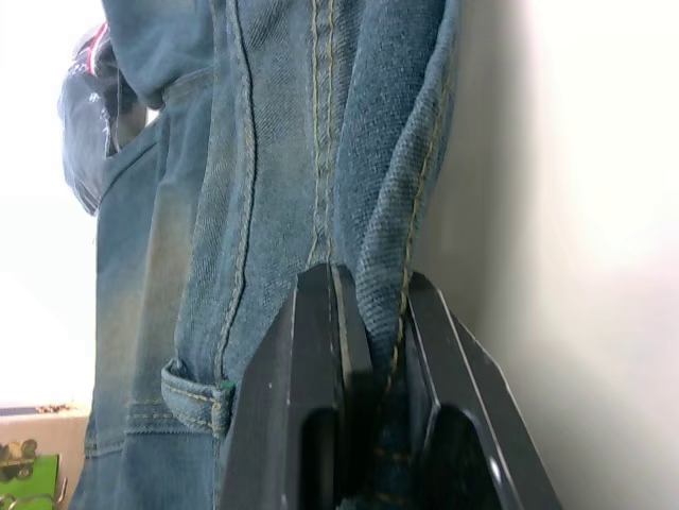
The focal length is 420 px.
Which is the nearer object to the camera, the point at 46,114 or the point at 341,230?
the point at 341,230

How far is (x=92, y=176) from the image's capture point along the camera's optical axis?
33.1 cm

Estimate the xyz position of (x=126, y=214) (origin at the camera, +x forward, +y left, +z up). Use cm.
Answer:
(28.1, 14.0, 2.7)

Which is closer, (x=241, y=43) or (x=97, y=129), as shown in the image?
(x=241, y=43)

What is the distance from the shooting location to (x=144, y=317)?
0.184m

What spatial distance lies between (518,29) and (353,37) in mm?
41

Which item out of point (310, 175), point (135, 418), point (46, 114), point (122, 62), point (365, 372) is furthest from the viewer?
point (46, 114)

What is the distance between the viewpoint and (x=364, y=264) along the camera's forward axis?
0.232 ft

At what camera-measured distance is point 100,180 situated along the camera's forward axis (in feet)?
1.048

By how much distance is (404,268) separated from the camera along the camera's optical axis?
71 mm

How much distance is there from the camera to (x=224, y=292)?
12.7 cm

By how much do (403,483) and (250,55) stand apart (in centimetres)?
13.0

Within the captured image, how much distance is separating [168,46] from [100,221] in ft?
0.445

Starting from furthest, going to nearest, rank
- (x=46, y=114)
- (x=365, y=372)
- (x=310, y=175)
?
(x=46, y=114) > (x=310, y=175) > (x=365, y=372)

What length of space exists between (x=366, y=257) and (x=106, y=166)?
0.300 metres

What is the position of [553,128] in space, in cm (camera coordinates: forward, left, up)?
(9.2, -4.8, 2.8)

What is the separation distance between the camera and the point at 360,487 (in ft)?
0.218

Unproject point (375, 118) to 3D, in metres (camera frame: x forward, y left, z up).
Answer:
(0.085, -0.008, 0.027)

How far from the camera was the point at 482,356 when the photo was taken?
0.065 meters

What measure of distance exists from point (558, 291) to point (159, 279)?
0.527ft

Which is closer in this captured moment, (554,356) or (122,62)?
(554,356)

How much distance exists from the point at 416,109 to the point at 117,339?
23.5 centimetres

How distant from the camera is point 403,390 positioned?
6.8 cm
